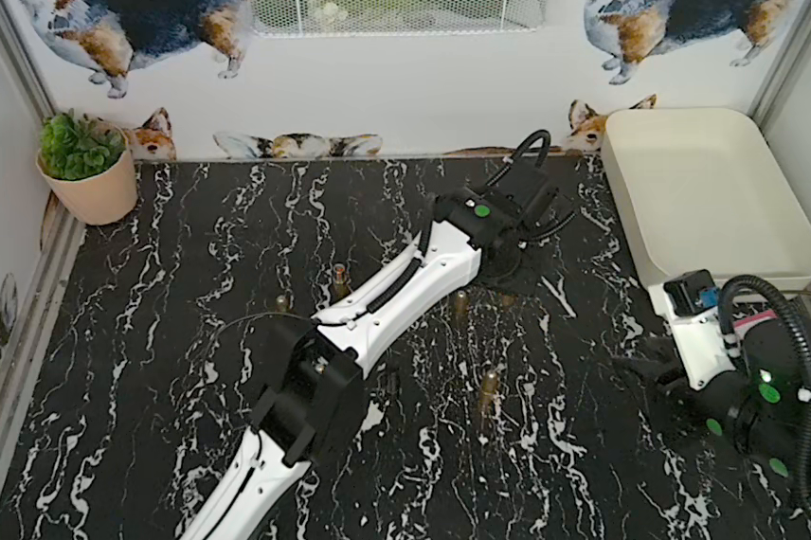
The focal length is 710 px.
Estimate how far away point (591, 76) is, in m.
1.145
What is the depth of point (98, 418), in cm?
93.9
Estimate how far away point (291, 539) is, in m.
0.837
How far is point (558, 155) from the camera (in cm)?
127.5
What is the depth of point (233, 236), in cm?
113.4
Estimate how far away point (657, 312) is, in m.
0.606
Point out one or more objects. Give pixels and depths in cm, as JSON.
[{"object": "potted green plant", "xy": [86, 158], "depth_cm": 105.4}]
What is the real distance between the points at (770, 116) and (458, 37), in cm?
60.8
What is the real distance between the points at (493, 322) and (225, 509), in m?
0.498
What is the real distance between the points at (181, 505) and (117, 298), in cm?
34.1
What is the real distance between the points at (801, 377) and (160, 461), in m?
0.737
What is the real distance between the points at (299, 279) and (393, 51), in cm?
38.4
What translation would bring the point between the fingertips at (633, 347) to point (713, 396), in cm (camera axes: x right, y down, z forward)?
2.4, 1.9, -11.7
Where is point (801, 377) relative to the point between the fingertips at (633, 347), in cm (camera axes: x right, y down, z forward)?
3.6, -1.8, -21.6
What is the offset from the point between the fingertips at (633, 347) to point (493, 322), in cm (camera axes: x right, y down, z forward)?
-8.3, 2.4, 33.7
